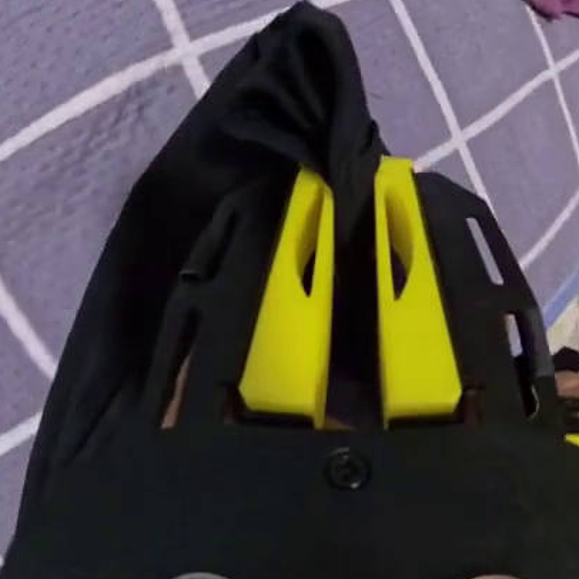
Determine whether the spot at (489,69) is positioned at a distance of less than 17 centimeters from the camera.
no
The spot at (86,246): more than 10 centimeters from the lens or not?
yes
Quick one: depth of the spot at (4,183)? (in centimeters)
23.6 centimeters from the camera.
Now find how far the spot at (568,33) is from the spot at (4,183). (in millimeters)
My estimate is 666 millimeters.
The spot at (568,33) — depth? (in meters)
I'd estimate 0.385 meters.
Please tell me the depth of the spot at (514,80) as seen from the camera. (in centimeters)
Depth: 36.9 centimeters.
